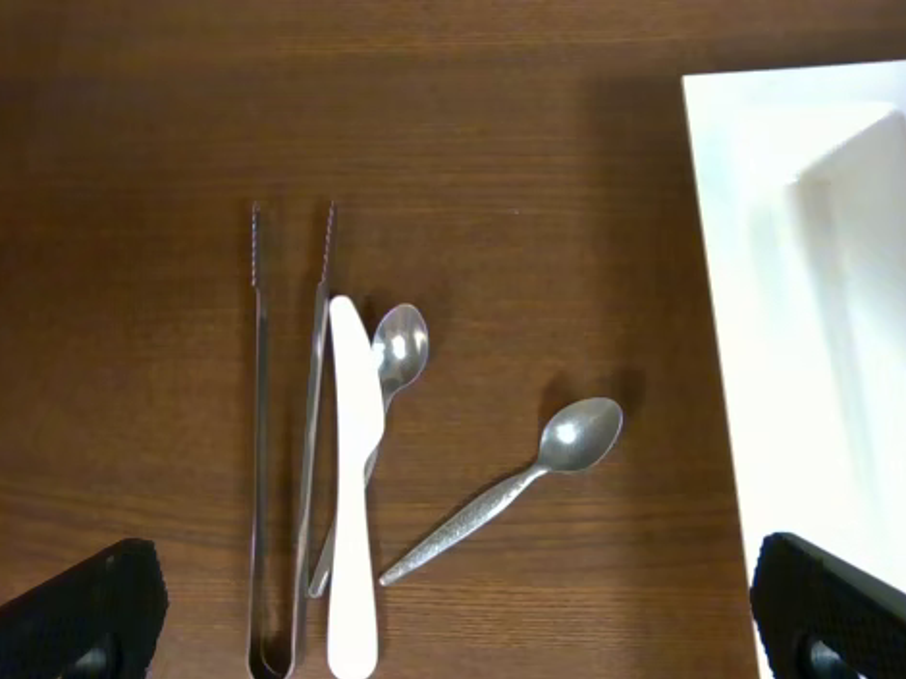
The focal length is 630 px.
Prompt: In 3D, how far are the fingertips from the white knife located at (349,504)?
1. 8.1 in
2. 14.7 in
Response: 1.

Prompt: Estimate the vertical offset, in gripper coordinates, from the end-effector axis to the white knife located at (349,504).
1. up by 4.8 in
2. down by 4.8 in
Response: 2.

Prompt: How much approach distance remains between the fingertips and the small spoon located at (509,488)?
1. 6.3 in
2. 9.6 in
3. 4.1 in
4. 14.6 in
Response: 1.

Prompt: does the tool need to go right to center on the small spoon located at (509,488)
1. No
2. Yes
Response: 2.

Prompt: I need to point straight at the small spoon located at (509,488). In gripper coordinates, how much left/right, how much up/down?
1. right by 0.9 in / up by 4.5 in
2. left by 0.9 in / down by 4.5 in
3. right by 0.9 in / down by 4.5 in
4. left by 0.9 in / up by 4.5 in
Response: 3.

